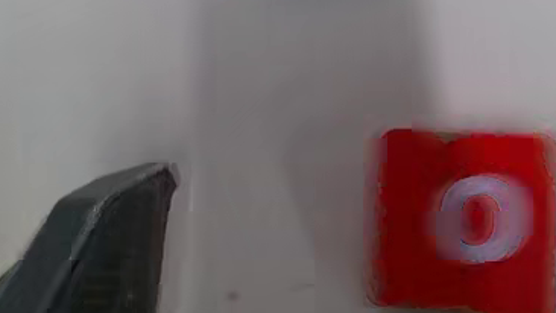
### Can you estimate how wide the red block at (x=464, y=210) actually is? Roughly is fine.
3 centimetres

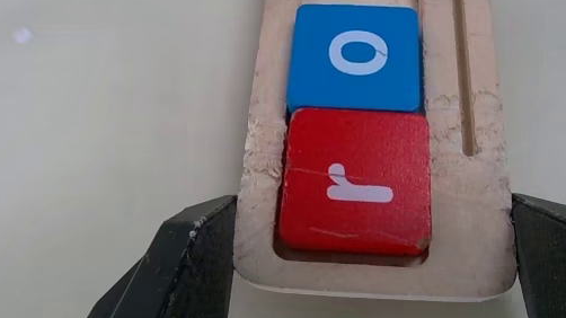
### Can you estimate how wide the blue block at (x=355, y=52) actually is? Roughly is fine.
3 centimetres

